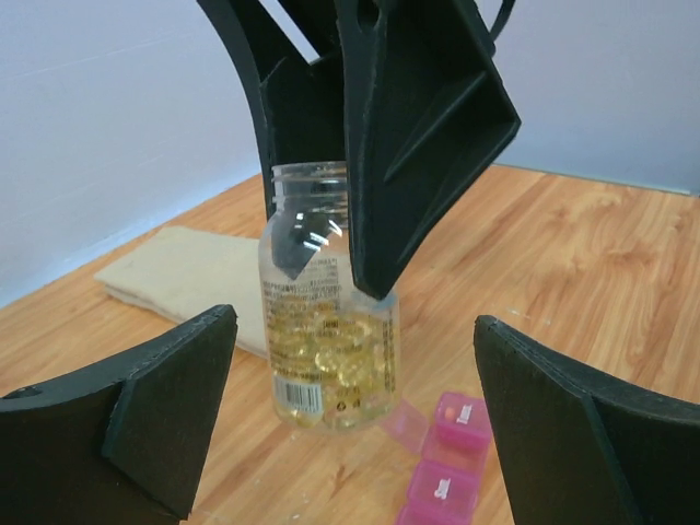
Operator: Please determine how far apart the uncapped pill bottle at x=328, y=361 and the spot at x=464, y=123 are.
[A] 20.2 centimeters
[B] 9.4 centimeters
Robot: B
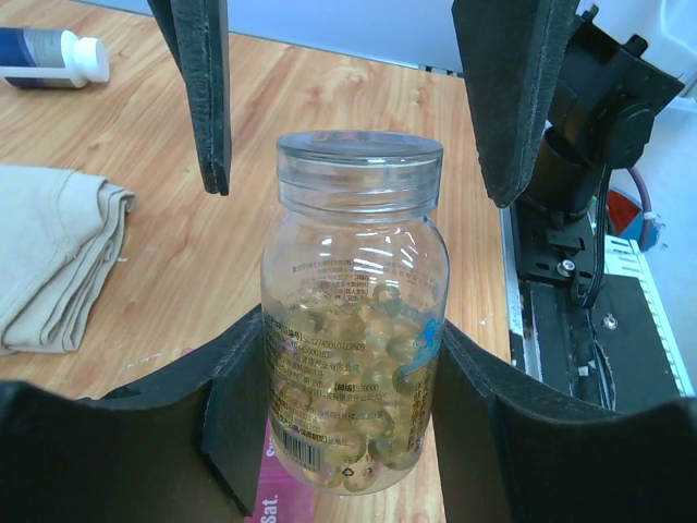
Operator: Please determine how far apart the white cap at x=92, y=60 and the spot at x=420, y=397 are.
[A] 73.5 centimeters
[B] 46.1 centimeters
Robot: B
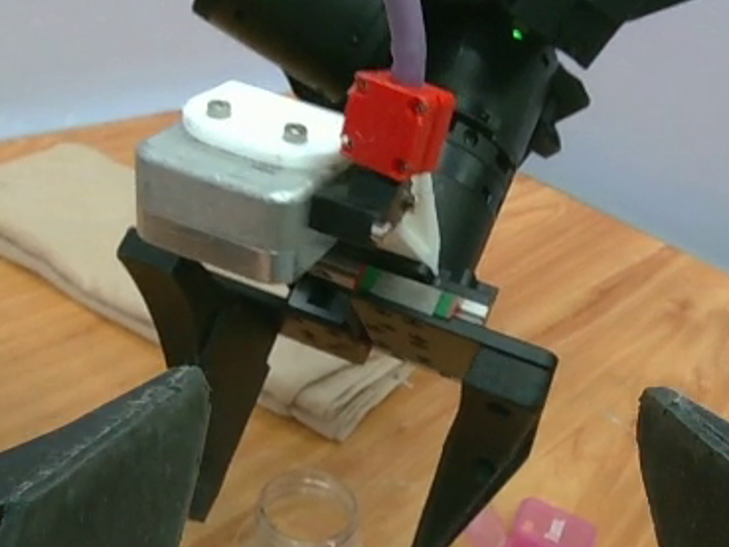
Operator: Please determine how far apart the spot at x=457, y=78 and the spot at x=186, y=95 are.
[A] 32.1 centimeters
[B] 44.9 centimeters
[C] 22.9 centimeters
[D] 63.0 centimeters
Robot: D
